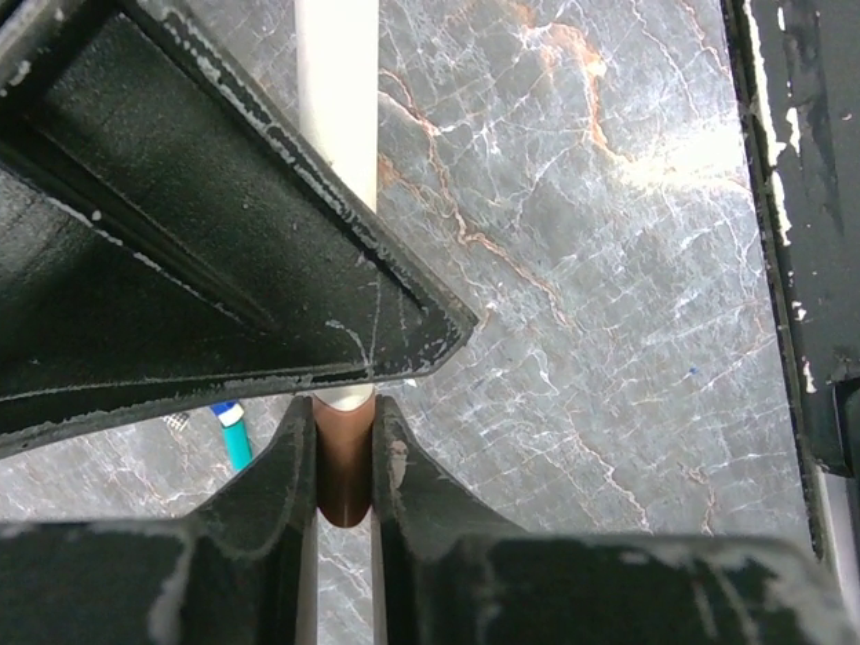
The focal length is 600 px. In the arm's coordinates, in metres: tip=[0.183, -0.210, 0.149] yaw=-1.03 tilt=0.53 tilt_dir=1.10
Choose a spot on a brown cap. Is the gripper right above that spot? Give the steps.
Brown cap: at (343, 426)
Going straight down, the gripper lands at: (440, 246)
Offset right in the picture ≈ 0.008 m, after correcting for the viewing angle (in raw pixels, the point is left of the landing spot)
Offset up in the picture ≈ 0.013 m, after correcting for the viewing angle (in raw pixels, the point is below the landing spot)
Picture right, in the arm's axes = (cos(yaw), sin(yaw)) = (cos(-1.03), sin(-1.03)) = (0.515, -0.857)
Picture up, in the arm's axes = (-sin(yaw), cos(yaw)) = (0.857, 0.515)
Move = offset right * picture right + offset up * picture up = 0.008 * (0.515, -0.857) + 0.013 * (0.857, 0.515) = (0.015, 0.000) m
New position = tip + move = (0.183, -0.210) + (0.015, 0.000) = (0.198, -0.210) m
Length of the move = sqrt(0.015^2 + 0.000^2) = 0.015 m
Lined up (within 0.02 m)? 0.015 < 0.02, so yes
